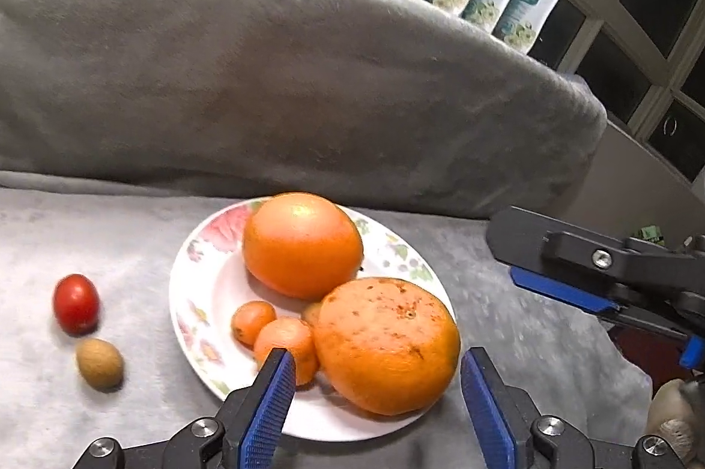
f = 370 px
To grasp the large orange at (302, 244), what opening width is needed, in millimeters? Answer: Approx. 72 mm.
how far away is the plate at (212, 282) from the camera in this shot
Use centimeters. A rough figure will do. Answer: Approx. 20 cm.
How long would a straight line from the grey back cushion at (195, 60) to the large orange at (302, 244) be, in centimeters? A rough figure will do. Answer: Approx. 15 cm.
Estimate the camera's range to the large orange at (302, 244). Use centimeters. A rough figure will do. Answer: Approx. 20 cm.
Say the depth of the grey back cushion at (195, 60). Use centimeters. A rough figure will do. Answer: Approx. 20 cm.
